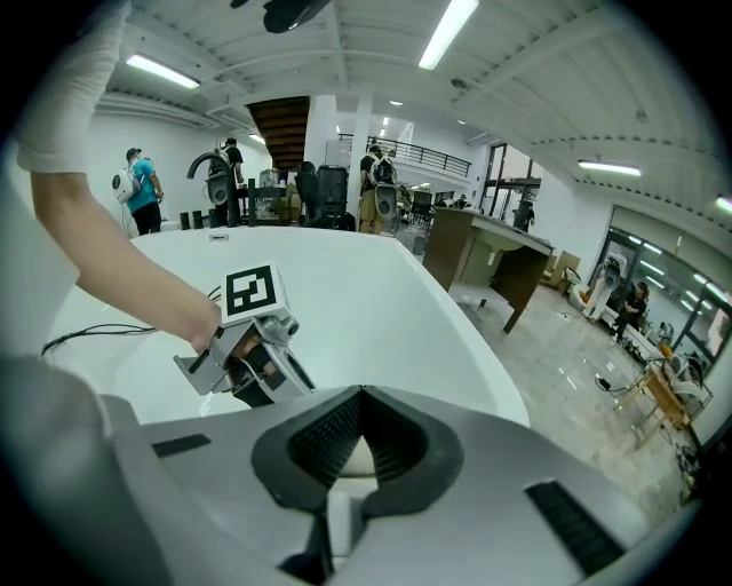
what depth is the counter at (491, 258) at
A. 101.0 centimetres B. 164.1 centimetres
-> A. 101.0 centimetres
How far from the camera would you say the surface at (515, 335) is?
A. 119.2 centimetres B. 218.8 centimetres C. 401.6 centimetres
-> A. 119.2 centimetres
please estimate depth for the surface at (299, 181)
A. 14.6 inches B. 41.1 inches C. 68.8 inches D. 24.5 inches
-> C. 68.8 inches
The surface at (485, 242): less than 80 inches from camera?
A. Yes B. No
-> A. Yes
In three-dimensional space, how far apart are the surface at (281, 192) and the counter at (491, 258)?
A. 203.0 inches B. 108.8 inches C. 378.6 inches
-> B. 108.8 inches
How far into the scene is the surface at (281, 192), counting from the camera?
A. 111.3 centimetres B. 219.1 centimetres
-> B. 219.1 centimetres
